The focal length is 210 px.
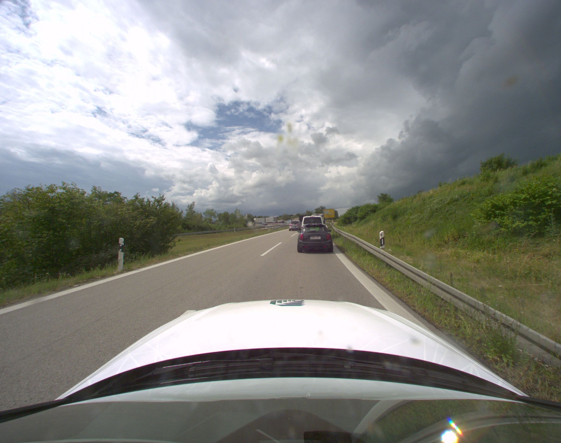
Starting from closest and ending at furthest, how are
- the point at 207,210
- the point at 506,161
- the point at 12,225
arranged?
the point at 12,225 < the point at 506,161 < the point at 207,210

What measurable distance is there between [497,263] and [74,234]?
1755 centimetres

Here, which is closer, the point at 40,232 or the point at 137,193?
the point at 40,232

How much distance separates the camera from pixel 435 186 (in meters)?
27.5

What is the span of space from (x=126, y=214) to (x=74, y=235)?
2.47 metres

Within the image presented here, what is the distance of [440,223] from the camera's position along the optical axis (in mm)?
13614

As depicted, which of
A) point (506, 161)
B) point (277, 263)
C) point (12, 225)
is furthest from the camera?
point (506, 161)

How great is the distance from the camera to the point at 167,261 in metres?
8.67

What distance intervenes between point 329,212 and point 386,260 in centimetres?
7338

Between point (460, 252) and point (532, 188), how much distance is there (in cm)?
440

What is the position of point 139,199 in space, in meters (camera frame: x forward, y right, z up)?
(15.61, -10.78, 1.53)

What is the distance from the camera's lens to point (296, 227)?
1269 inches

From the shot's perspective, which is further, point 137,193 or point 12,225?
point 137,193

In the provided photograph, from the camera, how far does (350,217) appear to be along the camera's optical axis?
5374cm

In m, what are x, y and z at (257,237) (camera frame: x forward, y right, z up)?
(20.80, -2.68, -1.72)

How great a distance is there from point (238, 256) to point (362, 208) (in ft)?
144

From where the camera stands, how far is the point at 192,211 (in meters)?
66.2

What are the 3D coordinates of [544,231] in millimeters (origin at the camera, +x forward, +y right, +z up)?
(7997, 9923, -441)

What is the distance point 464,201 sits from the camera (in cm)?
1416

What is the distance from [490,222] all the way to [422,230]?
462 cm

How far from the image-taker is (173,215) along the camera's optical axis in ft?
58.0

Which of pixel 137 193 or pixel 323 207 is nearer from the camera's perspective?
pixel 137 193

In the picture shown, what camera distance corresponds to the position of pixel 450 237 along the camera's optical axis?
36.9 feet
